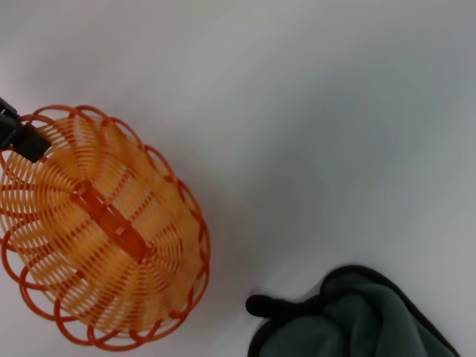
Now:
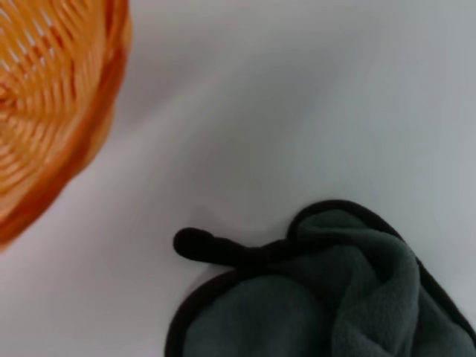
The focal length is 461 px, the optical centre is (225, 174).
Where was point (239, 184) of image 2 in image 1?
[290, 261]
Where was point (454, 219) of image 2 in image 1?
[443, 275]
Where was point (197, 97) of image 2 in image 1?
[256, 206]
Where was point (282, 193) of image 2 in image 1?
[320, 266]
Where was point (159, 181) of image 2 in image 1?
[237, 264]
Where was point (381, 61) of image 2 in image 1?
[379, 170]
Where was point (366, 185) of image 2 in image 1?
[377, 256]
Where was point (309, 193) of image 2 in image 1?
[339, 264]
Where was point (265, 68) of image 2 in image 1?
[300, 182]
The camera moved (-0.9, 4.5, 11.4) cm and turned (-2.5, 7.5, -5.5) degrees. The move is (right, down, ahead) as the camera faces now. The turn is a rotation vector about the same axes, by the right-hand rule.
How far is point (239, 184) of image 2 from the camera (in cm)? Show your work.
In image 1: (290, 261)
Lens distortion: small
With the camera's turn undone = (290, 261) rotated by (2.5, -7.5, 5.5) degrees = (222, 243)
Disparity in y = 243 − 184 = 59 px
Pixels from centre = 243 − 174 = 69 px
Depth = (focal length × move down − pixels from centre × move ahead) ÷ disparity = (461 × 4.5 − 69 × 11.4) ÷ 59 = (2074.5 − 786.6) ÷ 59 = 1287.9 ÷ 59 = 21.8 cm
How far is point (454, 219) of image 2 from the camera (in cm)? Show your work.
In image 1: (443, 275)
Lens distortion: small
With the camera's turn undone = (443, 275) rotated by (2.5, -7.5, 5.5) degrees = (363, 266)
Disparity in x = 363 − 454 = -91 px
Pixels from centre = 363 − 225 = 138 px
Depth = (focal length × move right − pixels from centre × move ahead) ÷ disparity = (461 × (-0.9) − 138 × 11.4) ÷ (-91) = (-414.9 − 1573.2) ÷ (-91) = -1988.1 ÷ (-91) = 21.8 cm
